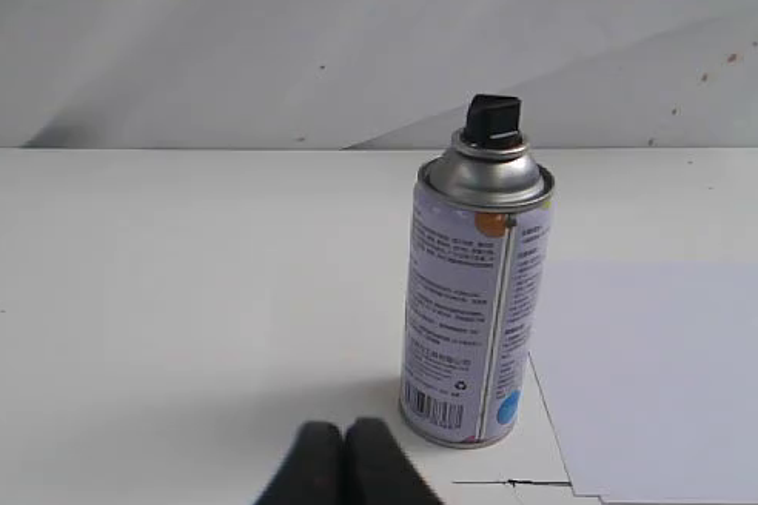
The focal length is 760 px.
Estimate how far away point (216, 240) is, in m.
0.54
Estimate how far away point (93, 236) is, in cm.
54.9
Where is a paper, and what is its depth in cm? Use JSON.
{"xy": [695, 379], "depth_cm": 41.6}
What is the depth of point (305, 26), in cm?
62.1
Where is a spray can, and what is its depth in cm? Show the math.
Location: (475, 300)
Edge pixels: (451, 447), (495, 95)
Apparent span = √((495 - 451)² + (447 - 95)²) = 355 px
True span ≈ 16.5 cm
Distance = focal length · true span / apparent span = 760 · 16.5 / 355 = 35.3 cm
